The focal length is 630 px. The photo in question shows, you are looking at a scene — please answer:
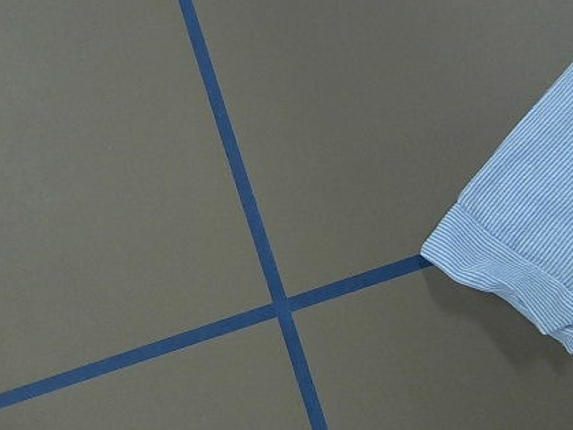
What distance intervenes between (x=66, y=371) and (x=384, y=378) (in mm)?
220

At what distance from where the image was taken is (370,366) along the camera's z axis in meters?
0.419

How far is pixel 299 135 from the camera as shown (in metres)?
0.449

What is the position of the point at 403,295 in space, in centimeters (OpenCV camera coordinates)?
(7.8, 5.4, 42.3)

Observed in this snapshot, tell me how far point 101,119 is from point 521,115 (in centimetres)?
30.0

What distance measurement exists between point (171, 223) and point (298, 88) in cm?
13.2

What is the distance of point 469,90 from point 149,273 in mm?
257

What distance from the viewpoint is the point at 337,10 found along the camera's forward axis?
1.505 ft

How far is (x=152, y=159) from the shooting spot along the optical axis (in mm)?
461

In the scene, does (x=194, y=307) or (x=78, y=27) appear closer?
(x=194, y=307)

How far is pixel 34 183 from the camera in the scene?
47.0cm

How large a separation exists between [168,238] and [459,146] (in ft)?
0.696

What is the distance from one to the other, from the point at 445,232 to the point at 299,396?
0.145 m

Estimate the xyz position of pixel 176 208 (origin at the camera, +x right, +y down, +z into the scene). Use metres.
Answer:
(-0.078, -0.005, 0.453)

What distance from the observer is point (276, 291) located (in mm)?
435

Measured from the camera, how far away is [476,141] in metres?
0.433

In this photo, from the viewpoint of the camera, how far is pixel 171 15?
47.6cm

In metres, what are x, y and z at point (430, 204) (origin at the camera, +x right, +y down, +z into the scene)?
(0.098, -0.007, 0.430)

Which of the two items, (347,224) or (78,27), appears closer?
(347,224)

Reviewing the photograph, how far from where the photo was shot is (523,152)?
424 mm
